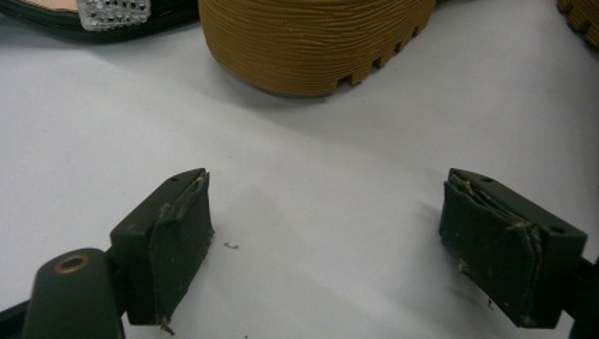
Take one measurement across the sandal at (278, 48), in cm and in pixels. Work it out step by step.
Physical span ≈ 9.4 cm
Edges: (209, 48), (401, 48)
Span in the image = 401 - 209 = 192 px
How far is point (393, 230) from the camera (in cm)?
10.5
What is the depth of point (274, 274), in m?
0.097
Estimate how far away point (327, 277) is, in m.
0.097
